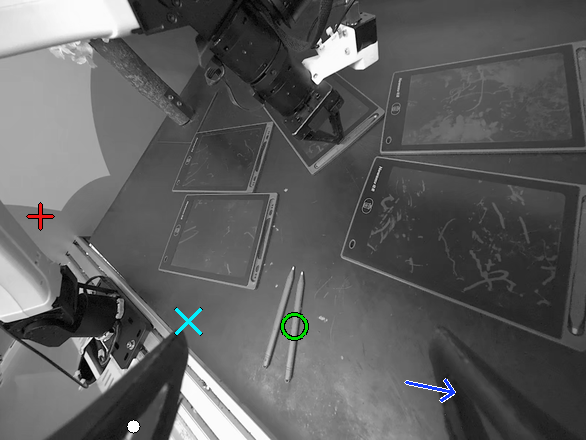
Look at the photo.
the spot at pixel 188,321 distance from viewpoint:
40.4 cm
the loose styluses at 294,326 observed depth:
31.8 cm
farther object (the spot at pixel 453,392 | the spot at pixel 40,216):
the spot at pixel 40,216
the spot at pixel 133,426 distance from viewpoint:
7.6 cm
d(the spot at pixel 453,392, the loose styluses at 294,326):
24.9 cm
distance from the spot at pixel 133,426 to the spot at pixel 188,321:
36.1 cm
